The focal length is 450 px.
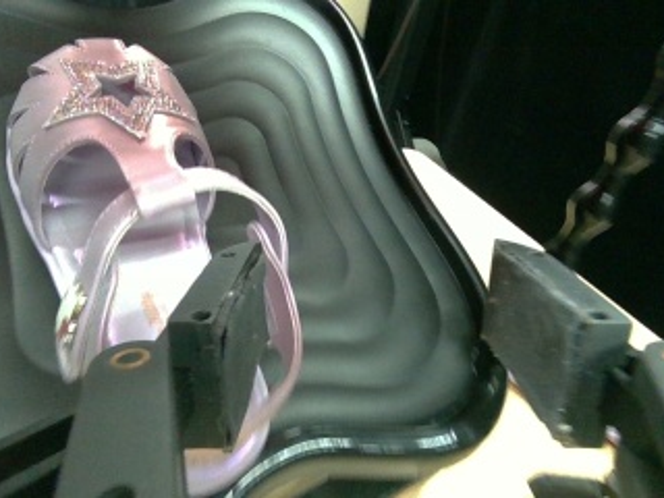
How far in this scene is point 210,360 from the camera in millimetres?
72

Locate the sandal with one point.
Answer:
[119, 208]

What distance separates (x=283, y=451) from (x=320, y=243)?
0.337 feet

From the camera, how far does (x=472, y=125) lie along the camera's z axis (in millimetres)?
1210

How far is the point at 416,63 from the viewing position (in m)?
1.319

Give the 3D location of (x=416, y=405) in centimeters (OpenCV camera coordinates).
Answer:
(3.8, 7.2, 20.6)

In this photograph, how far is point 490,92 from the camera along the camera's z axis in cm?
112.3

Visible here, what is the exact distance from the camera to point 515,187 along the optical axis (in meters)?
1.120

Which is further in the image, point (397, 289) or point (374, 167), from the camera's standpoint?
point (374, 167)

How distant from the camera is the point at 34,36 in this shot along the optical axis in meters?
0.213

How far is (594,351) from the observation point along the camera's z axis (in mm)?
72

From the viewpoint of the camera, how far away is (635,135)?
6.04 inches

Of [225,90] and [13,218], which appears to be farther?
[225,90]

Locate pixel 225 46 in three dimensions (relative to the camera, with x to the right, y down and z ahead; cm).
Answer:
(-6.1, -11.5, 25.4)

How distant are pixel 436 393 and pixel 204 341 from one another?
0.546 ft

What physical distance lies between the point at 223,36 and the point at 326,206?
11.5 cm

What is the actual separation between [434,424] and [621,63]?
0.904 m

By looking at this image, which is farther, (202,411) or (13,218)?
(13,218)
